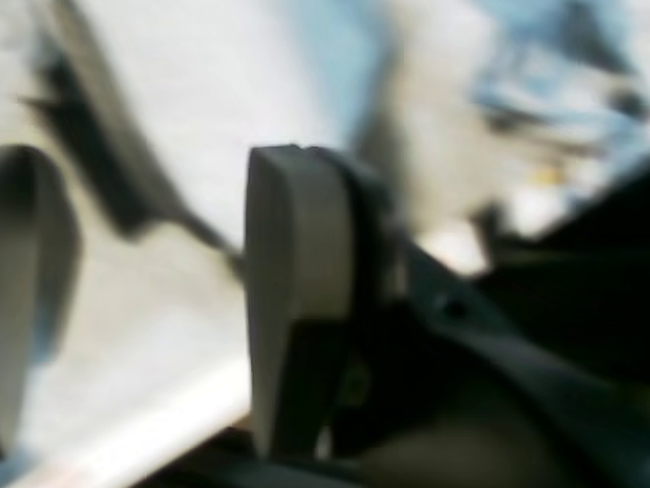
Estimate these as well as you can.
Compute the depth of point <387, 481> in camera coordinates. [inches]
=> It's about 3.6 in away.
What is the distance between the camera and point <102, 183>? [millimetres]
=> The camera is 149 mm from point <102, 183>.
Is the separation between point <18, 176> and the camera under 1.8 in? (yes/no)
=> No
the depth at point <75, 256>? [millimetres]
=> About 143 mm from the camera.
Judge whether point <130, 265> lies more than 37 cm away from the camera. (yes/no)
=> No
